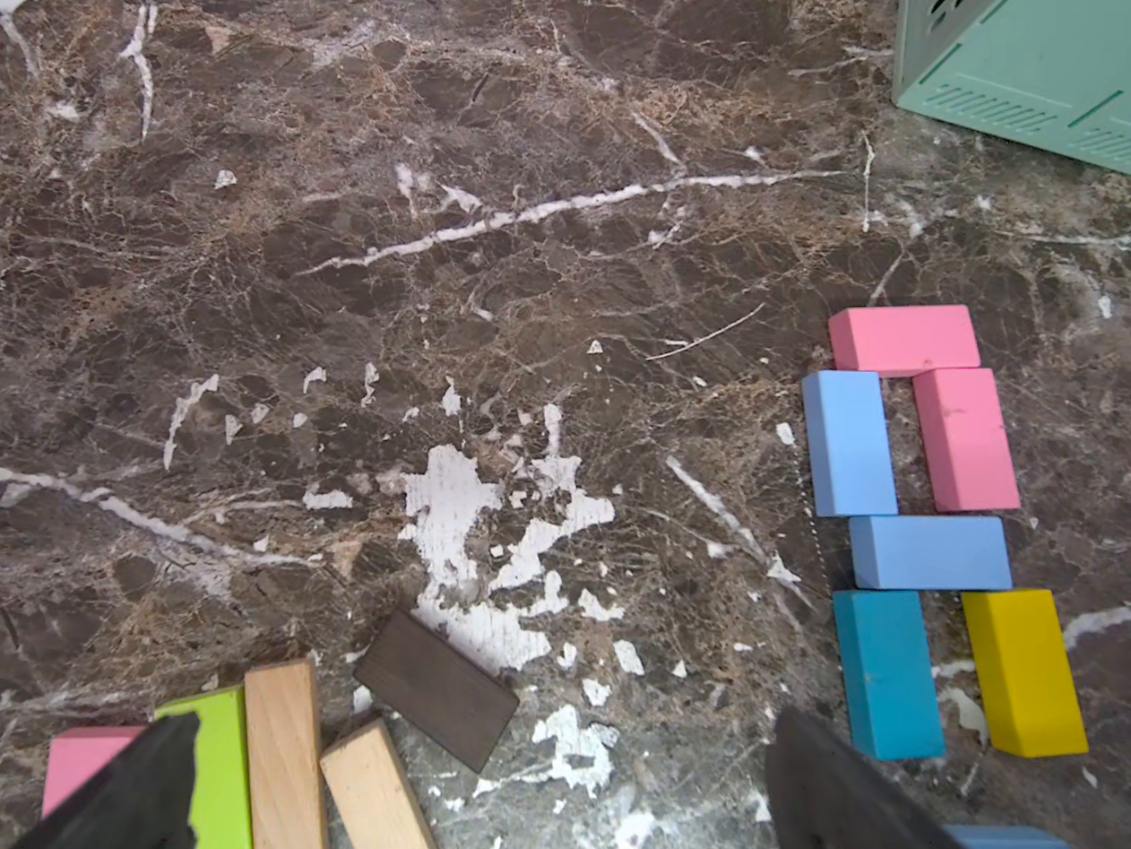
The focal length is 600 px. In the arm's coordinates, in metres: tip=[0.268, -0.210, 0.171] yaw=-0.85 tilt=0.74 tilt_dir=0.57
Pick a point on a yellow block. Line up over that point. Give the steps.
Yellow block: at (1013, 625)
Where the gripper would land: (432, 646)
Gap right in the picture ≈ 0.246 m
Gap up in the picture ≈ 0.006 m
Picture right, in the arm's axes = (cos(yaw), sin(yaw)) = (cos(-0.85), sin(-0.85)) = (0.660, -0.751)
Picture up, in the arm's axes = (-sin(yaw), cos(yaw)) = (0.751, 0.660)
Move = gap right · picture right + gap up · picture up = 0.246 · (0.660, -0.751) + 0.006 · (0.751, 0.660) = (0.167, -0.181) m
Goal = tip + move = (0.268, -0.210) + (0.167, -0.181) = (0.435, -0.391) m
Distance to move = √(0.167² + (-0.181)²) = 0.246 m
Lined up before moving (within 0.02 m)? 0.246 ≥ 0.02, so no
